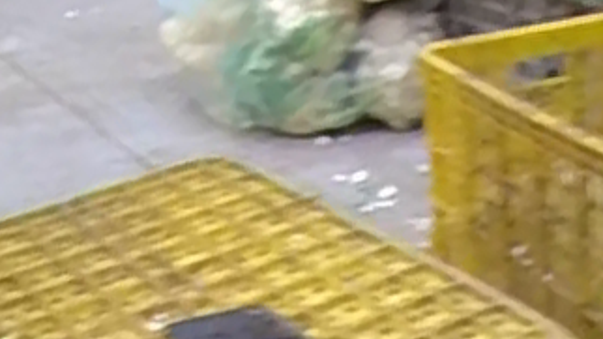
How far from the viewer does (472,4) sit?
2.232 m

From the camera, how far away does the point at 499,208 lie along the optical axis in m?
1.459

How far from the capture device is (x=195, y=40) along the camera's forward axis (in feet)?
7.969

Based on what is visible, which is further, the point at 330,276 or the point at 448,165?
the point at 448,165

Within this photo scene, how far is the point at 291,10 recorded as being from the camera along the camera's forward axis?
2.232 m

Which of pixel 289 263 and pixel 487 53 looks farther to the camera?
pixel 487 53

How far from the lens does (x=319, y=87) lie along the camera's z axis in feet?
7.422

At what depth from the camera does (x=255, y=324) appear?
0.892 metres

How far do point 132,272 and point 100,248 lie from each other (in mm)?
57

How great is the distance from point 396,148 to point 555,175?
0.899 m

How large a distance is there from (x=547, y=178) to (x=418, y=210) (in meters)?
0.615

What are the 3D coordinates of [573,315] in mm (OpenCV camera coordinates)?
(304, 163, 1312)

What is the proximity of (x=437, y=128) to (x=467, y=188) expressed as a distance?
8.8 cm

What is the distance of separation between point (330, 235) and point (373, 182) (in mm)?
990

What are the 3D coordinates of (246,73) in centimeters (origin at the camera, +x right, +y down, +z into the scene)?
(-10.3, -17.8, 224.2)

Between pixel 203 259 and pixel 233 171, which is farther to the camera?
pixel 233 171

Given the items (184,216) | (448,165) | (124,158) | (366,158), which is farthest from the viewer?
(124,158)

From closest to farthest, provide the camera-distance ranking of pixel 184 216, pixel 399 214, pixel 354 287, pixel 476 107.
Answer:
1. pixel 354 287
2. pixel 184 216
3. pixel 476 107
4. pixel 399 214

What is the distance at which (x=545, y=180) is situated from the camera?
1.312m

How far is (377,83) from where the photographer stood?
225.9 cm

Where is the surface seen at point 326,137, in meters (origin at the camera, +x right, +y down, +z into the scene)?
(0.049, -0.061, 2.311)

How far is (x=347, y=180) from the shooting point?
201.9cm

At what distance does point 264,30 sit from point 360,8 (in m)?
0.202
